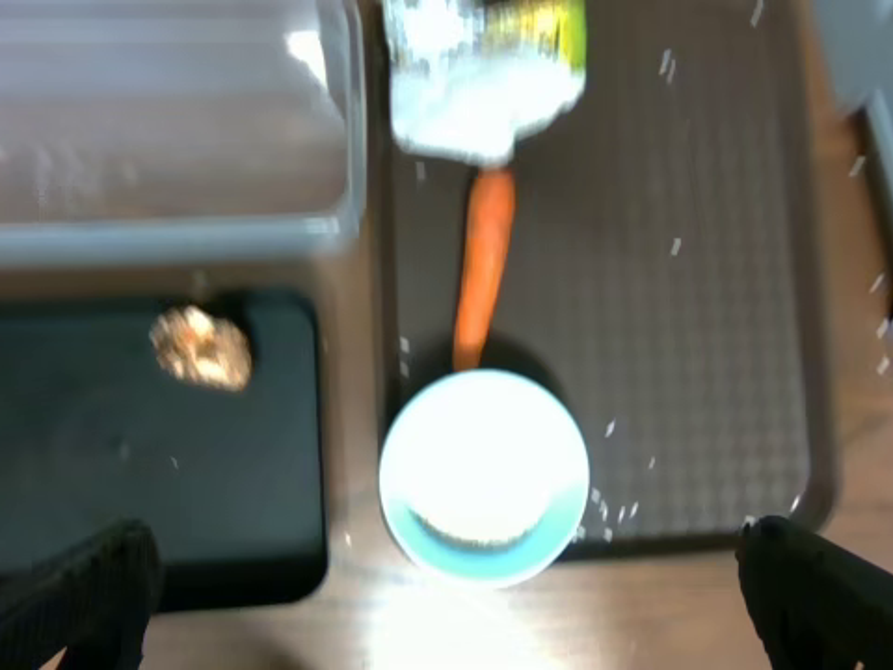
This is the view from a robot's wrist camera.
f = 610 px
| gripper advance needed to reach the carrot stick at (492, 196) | 31cm |
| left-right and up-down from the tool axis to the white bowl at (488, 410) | 2cm right, 13cm down |
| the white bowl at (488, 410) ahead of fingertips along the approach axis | 24cm |
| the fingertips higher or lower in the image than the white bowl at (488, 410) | lower |
